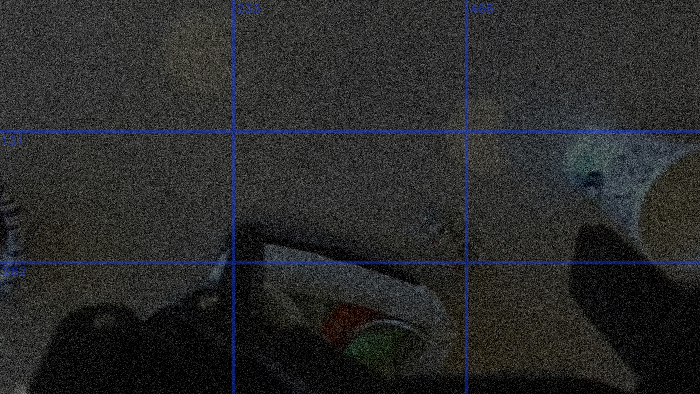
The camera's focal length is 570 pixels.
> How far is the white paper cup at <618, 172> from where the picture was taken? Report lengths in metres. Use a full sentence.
From the viewpoint of this photo, the white paper cup at <618, 172> is 0.419m away.
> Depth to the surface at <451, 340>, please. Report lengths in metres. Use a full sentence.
Seen from the camera, the surface at <451, 340> lies at a depth of 0.417m.
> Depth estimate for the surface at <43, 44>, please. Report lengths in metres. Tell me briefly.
The surface at <43, 44> appears at a camera distance of 0.392m.
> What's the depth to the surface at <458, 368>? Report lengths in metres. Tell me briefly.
The scene depth at the surface at <458, 368> is 0.533m.
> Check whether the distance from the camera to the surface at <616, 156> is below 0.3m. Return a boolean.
false
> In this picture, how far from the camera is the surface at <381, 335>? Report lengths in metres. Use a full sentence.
In camera coordinates, the surface at <381, 335> has a depth of 0.416m.
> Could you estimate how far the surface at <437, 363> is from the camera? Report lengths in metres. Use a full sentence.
In camera coordinates, the surface at <437, 363> has a depth of 0.425m.
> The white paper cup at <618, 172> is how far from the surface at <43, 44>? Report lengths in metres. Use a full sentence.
From the surface at <43, 44> to the white paper cup at <618, 172> it is 0.417m.
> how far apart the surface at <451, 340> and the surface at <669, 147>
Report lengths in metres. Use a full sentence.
The estimated distance from the surface at <669, 147> to the surface at <451, 340> is 0.198m.
